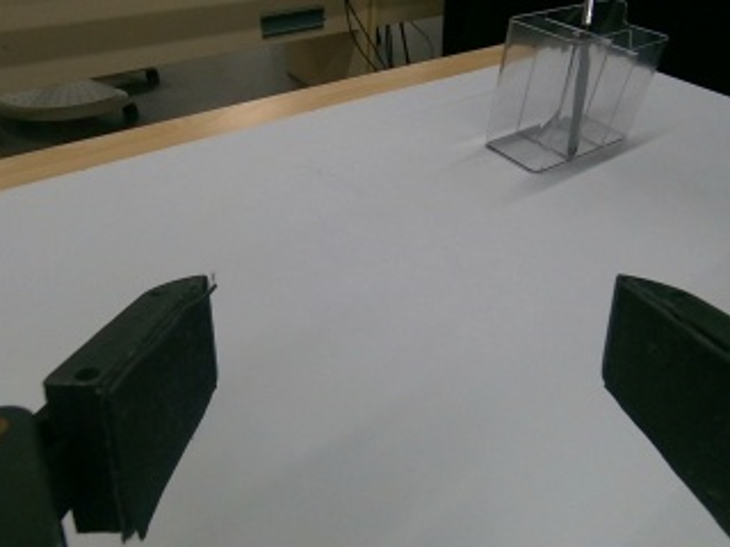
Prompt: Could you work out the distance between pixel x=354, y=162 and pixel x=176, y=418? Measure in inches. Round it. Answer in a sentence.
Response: Going straight from pixel x=354, y=162 to pixel x=176, y=418 covers 13 in.

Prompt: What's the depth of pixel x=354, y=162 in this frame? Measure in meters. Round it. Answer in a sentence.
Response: Seen from the camera, pixel x=354, y=162 lies at a depth of 0.40 m.

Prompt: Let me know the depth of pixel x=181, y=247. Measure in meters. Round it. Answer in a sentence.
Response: The distance between the lens and pixel x=181, y=247 is 0.31 m.

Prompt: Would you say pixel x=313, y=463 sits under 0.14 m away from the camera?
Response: No

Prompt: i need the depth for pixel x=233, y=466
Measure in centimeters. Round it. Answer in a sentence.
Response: From where the picture was taken, pixel x=233, y=466 is about 21 cm away.

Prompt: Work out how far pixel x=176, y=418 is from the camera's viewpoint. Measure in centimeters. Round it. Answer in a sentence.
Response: In camera coordinates, pixel x=176, y=418 has a depth of 8 cm.

